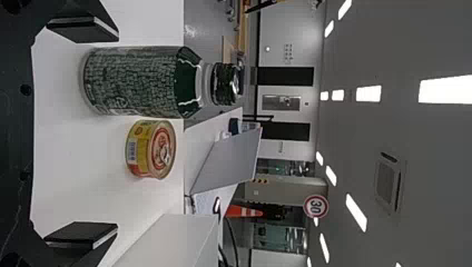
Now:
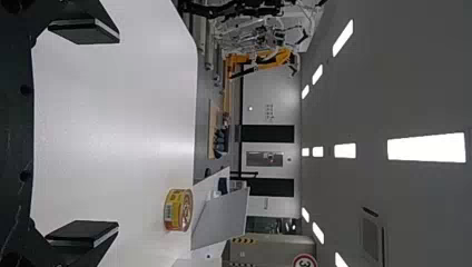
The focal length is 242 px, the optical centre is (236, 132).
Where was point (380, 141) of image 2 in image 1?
[411, 83]
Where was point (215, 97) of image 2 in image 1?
[228, 33]
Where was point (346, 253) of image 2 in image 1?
[358, 195]
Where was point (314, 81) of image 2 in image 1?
[340, 16]
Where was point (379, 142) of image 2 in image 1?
[409, 84]
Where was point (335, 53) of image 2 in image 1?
out of view
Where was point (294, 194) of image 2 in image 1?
[309, 138]
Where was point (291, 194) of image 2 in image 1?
[306, 138]
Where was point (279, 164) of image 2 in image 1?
[296, 108]
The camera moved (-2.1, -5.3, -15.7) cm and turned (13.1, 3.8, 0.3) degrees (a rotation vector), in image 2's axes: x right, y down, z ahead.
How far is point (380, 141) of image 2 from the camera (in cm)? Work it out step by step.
Same point in image 1: (411, 83)
Lens distortion: small
Without the rotation = (411, 83) rotated by (-13.1, -3.8, -0.3) degrees = (385, 139)
Parallax in x = 385 - 380 = 5 px, too small to triangulate
Estimated depth ≈ 355.8 cm
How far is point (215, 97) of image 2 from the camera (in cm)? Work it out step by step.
Same point in image 1: (228, 33)
Lens distortion: small
Without the rotation = (228, 33) rotated by (-13.1, -3.8, -0.3) degrees = (212, 93)
Parallax in y = 93 - 97 = -4 px, too small to triangulate
Estimated depth ≈ 491.9 cm
